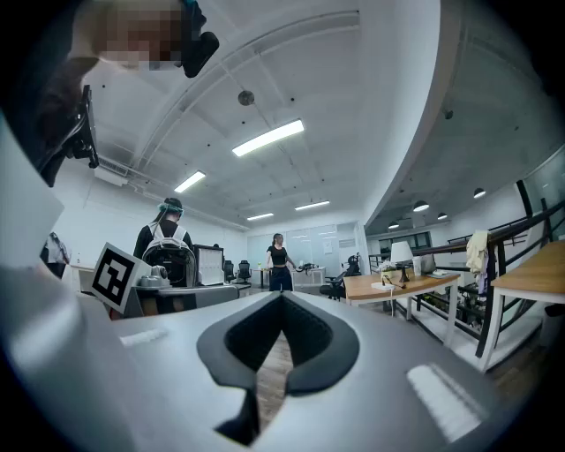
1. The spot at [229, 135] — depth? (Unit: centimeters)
243
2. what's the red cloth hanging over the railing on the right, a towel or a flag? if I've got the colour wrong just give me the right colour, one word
Cream
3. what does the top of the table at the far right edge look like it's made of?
It looks like wood.
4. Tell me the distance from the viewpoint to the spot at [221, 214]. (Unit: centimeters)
519
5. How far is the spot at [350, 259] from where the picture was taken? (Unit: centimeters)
235
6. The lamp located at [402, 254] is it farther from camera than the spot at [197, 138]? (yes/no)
no
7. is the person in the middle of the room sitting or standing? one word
Standing
